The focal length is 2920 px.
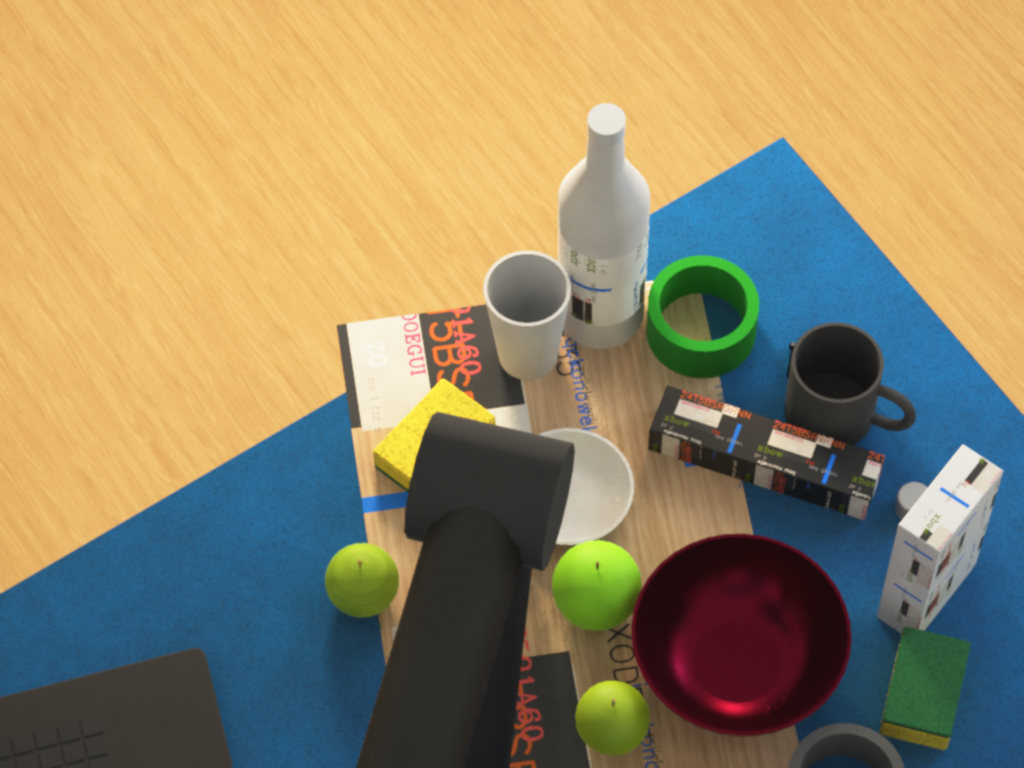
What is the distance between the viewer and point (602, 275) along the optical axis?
2441 mm

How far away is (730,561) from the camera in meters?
2.409

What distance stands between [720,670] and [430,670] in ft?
1.893

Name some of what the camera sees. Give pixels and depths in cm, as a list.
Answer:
- bottle (604, 236): 238.8 cm
- bowl (741, 634): 241.3 cm

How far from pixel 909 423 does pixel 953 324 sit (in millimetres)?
1140

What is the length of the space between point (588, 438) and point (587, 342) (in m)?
0.101

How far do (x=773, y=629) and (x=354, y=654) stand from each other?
1.140ft

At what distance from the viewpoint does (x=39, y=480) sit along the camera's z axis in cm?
348.6

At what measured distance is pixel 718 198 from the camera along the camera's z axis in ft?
8.612

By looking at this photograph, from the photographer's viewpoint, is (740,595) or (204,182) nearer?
(740,595)

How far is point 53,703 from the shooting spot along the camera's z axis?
7.815ft

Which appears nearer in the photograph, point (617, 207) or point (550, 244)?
point (617, 207)

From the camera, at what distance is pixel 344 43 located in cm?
379.0

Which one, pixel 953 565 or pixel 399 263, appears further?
pixel 399 263

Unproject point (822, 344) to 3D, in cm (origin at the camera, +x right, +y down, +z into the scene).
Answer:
(26.5, -3.4, 248.6)

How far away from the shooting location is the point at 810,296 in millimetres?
2574

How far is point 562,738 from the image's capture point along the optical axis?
2374 mm

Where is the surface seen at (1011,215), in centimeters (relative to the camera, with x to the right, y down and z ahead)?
(62.6, -21.1, 365.1)
